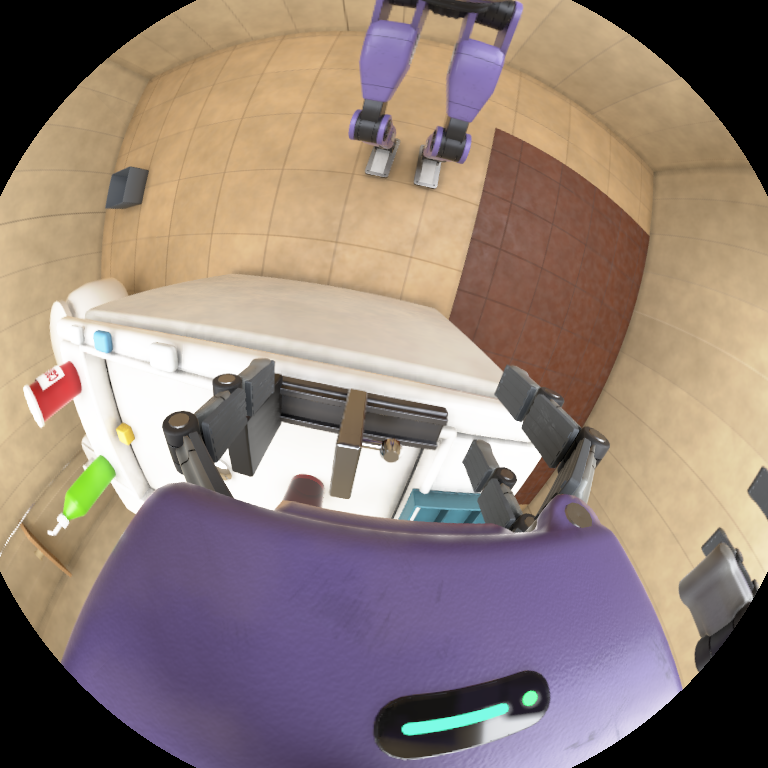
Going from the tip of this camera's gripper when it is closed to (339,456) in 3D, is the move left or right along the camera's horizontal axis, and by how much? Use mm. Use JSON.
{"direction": "left", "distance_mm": 33}

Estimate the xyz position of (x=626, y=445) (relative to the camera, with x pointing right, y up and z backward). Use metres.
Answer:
(1.402, -0.355, -0.989)

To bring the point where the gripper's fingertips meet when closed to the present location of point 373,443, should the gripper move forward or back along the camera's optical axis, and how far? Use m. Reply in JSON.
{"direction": "forward", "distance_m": 0.086}

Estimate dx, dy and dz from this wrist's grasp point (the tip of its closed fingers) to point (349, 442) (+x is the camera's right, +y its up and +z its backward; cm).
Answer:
(-2.5, -3.5, -4.0)

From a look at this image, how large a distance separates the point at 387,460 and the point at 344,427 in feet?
0.184

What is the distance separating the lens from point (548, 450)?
3.55 inches

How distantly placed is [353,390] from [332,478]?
94 mm

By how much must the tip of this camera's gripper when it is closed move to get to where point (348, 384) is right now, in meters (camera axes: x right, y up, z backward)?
(-0.039, 0.008, -0.138)

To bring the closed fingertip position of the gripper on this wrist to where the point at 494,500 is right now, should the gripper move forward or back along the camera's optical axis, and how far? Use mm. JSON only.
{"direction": "back", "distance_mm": 28}

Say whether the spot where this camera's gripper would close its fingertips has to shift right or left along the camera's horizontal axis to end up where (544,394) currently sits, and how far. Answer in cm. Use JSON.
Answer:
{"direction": "right", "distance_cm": 7.6}

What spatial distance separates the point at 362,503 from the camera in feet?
1.431

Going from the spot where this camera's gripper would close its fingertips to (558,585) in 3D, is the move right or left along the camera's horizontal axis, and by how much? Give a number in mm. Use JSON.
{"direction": "right", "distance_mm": 25}

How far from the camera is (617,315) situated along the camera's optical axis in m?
1.047

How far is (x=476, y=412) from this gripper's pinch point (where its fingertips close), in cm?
19.2

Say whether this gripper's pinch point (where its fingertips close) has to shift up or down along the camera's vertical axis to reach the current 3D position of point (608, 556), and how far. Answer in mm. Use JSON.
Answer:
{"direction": "down", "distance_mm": 23}

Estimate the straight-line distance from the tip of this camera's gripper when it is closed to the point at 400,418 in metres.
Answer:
0.137

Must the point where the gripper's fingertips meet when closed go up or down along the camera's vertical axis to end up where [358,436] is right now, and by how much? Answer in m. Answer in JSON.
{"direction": "down", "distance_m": 0.032}

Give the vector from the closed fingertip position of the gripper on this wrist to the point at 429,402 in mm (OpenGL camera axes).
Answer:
(53, -13, -147)

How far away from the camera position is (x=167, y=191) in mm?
739

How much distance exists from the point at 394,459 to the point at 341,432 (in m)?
0.062
